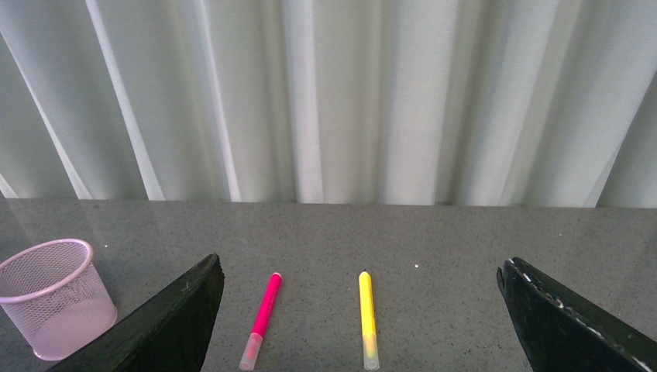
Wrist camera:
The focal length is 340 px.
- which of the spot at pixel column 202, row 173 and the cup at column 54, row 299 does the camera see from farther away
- the spot at pixel column 202, row 173
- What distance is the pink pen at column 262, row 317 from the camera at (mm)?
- about 403 mm
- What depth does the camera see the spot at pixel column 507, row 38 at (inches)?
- about 19.8 in
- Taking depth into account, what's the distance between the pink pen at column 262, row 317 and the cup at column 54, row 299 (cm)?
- about 21.0 cm
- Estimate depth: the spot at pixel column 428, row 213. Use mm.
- about 616 mm
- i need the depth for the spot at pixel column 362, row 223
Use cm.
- about 59.0 cm
